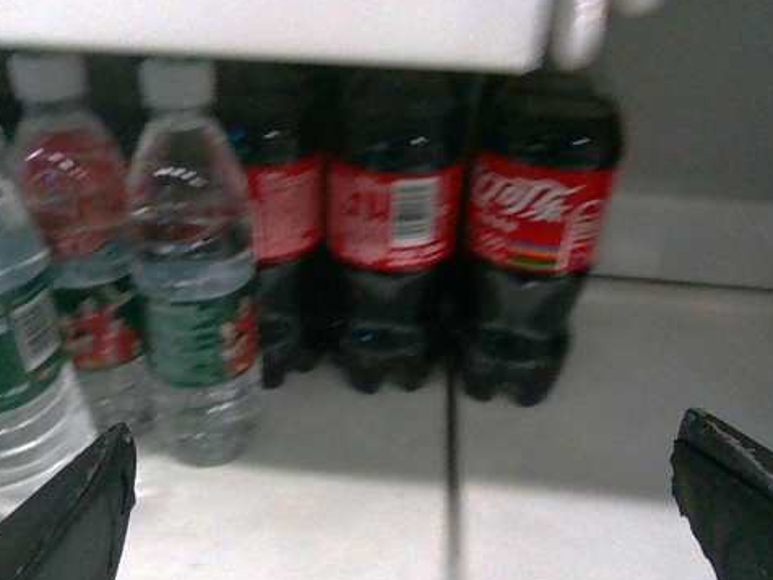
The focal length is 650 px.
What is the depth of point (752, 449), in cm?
8.3
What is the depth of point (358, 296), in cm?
39.3
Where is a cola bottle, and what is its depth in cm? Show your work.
Location: (548, 156)
Edges: (466, 227), (593, 247)
Size in pixels = √((593 − 466)² + (247 − 227)²) = 129 px
Actual size ≈ 6.9 cm
Depth = focal length × actual size / size in pixels = 650 × 6.9 / 129 = 34.8 cm
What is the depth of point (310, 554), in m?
0.329
